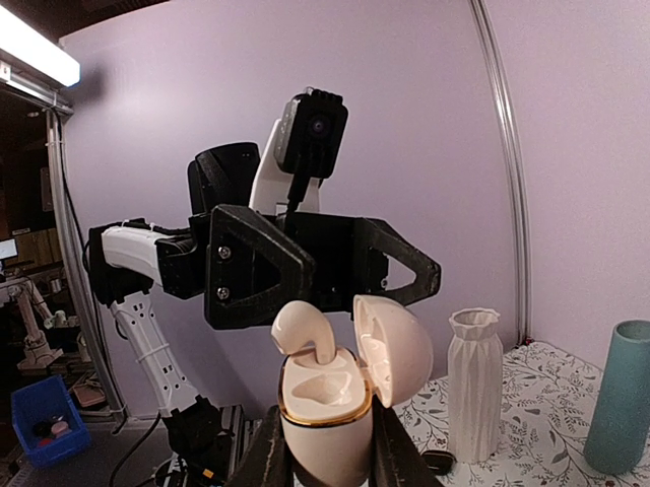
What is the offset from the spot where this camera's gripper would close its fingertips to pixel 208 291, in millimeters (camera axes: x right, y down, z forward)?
(-62, -27, 79)

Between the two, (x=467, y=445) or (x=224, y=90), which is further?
(x=224, y=90)

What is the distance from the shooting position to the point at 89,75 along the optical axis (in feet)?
1.903

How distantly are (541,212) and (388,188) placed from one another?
37.5 cm

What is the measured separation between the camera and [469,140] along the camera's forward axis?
73.6 cm

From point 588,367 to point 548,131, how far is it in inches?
20.48

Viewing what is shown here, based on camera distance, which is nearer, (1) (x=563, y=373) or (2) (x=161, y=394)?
(2) (x=161, y=394)

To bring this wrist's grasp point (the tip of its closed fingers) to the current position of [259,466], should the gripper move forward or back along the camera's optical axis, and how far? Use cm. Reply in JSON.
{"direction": "back", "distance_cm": 3.0}

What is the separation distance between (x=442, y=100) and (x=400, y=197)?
0.250m

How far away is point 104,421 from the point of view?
64.0 cm

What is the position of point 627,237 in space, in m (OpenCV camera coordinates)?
(0.549, -0.007, 0.466)

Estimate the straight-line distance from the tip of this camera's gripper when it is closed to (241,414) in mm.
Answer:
693

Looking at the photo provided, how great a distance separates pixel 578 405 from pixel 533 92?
0.654m

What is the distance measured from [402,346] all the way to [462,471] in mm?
499

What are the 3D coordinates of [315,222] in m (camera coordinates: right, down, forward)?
(-0.007, -0.012, 0.211)

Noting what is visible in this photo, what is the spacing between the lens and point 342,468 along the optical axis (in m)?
0.069

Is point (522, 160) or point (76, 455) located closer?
point (76, 455)

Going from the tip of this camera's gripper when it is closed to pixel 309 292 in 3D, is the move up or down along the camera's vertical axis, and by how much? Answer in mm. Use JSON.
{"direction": "up", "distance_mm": 33}

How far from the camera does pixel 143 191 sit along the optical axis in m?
0.631

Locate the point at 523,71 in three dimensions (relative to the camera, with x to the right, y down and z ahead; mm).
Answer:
(455, -393, 643)

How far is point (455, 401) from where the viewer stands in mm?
430

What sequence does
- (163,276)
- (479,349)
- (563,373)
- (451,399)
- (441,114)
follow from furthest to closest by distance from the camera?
(441,114) > (563,373) > (451,399) > (479,349) > (163,276)

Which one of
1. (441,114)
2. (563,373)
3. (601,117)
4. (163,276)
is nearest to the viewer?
(163,276)

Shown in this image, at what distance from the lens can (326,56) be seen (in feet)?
2.179

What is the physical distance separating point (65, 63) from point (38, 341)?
1.032 meters

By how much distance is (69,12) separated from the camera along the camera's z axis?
1774 millimetres

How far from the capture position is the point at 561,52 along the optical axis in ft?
1.699
